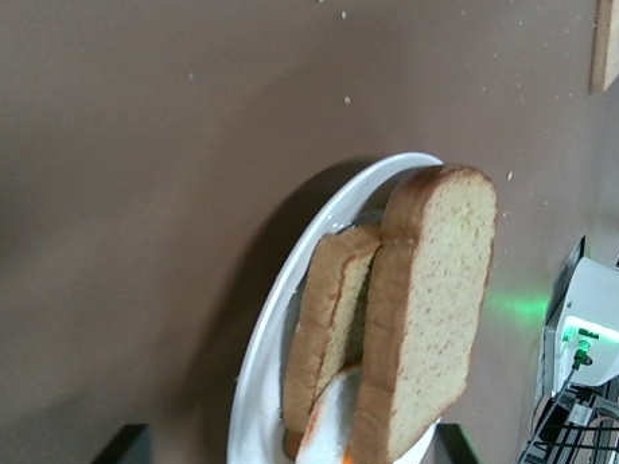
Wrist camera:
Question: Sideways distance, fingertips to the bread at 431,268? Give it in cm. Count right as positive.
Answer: 5.6

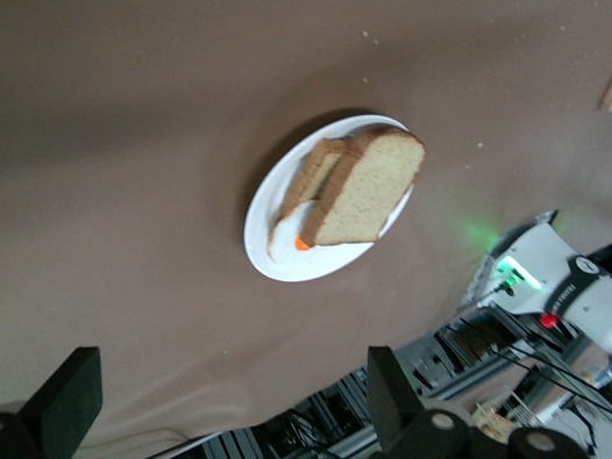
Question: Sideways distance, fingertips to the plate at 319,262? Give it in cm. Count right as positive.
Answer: 7.5

